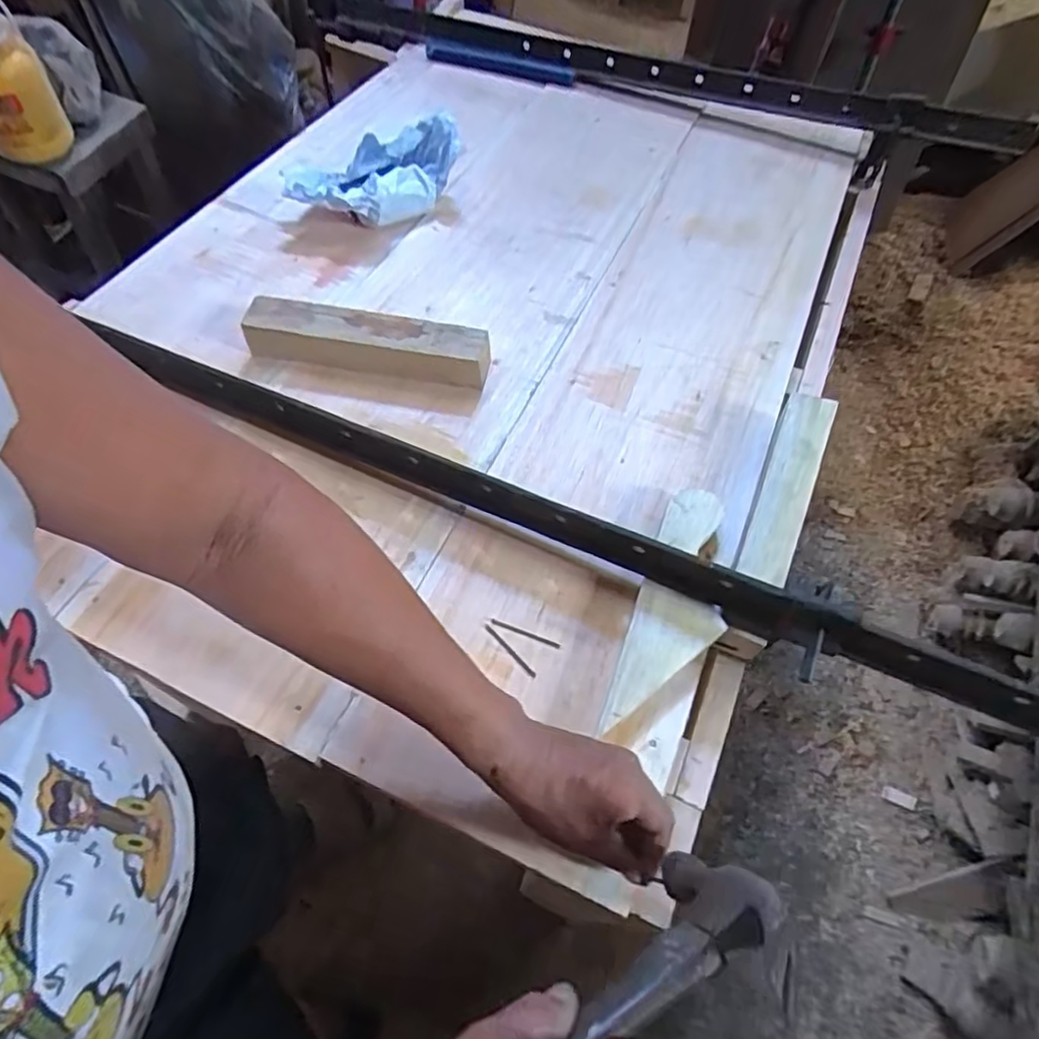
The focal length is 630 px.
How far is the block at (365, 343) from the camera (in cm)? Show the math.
Endpoints: (241, 322), (490, 360)
True size ≈ 27.9 cm
Size in pixels = sqrt((490 - 241)^2 + (360 - 322)^2) = 252 px
Distance = focal length * true size / size in pixels = 630 * 27.9 / 252 = 69.8 cm
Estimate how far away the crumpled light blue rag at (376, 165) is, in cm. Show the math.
Endpoints: (284, 193), (461, 143)
True size ≈ 25.2 cm
Size in pixels = sqrt((461 - 284)^2 + (193 - 143)^2) = 184 px
Distance = focal length * true size / size in pixels = 630 * 25.2 / 184 = 86.3 cm
